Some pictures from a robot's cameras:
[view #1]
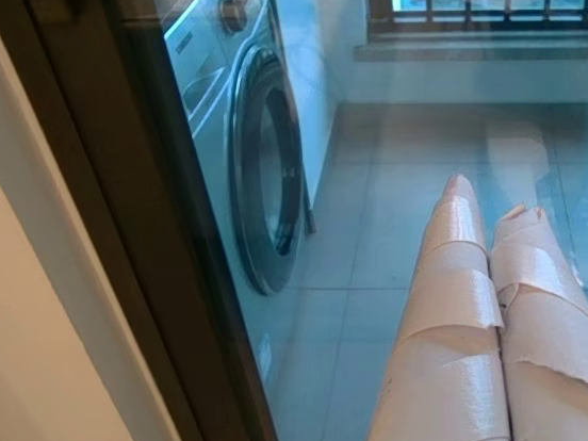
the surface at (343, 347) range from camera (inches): 37.6
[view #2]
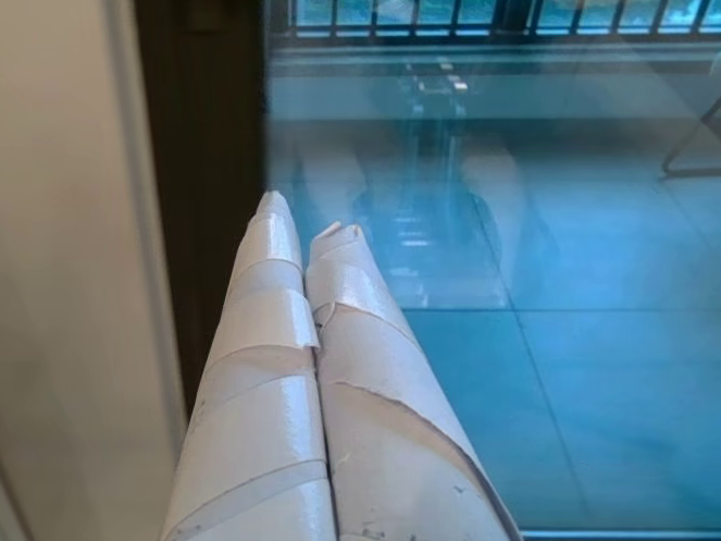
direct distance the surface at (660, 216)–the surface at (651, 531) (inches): 28.5
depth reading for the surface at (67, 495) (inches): 34.5
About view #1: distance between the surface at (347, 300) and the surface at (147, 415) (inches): 11.8
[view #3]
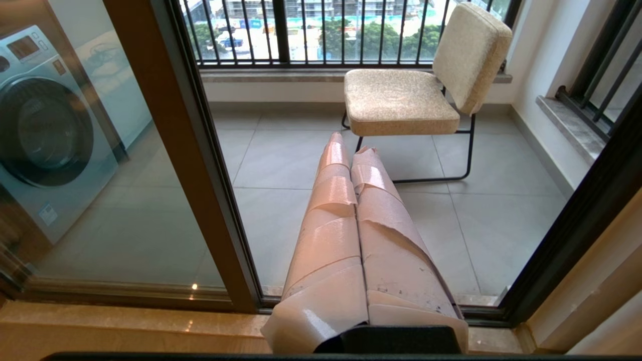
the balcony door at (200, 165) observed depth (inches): 29.3
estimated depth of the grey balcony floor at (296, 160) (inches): 79.9
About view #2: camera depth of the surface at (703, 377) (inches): 39.1
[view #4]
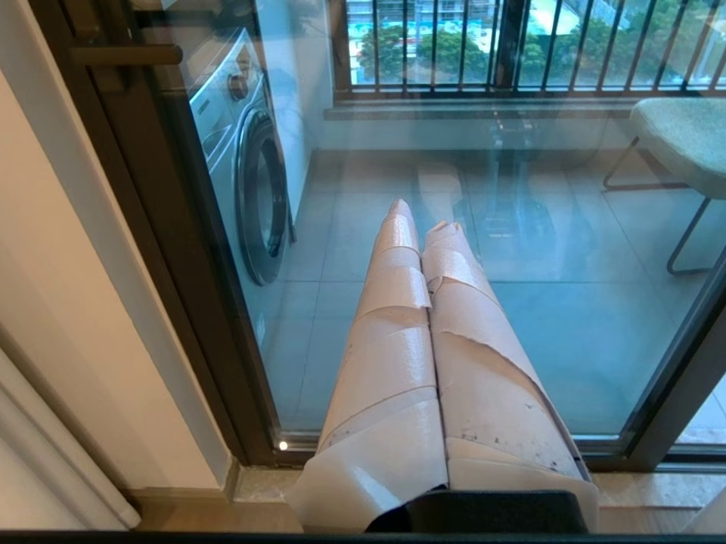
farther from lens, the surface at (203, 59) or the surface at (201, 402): surface at (201, 402)
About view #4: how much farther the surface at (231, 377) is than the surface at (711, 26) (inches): 16.8
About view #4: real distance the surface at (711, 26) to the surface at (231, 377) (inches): 37.1
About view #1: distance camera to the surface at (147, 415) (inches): 36.5
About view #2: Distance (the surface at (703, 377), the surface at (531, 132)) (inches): 18.9
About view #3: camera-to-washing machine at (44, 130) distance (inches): 27.8
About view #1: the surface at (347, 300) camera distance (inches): 35.3
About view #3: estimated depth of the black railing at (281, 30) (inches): 86.6
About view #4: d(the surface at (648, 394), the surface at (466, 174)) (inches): 26.1
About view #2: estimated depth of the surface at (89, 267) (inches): 24.9
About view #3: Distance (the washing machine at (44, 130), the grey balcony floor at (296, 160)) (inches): 55.1
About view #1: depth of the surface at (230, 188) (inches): 31.8
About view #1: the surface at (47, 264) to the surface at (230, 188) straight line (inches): 8.0
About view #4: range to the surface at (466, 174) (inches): 28.5
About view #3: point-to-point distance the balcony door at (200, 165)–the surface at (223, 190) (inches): 5.1
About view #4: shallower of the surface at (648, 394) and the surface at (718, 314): surface at (718, 314)
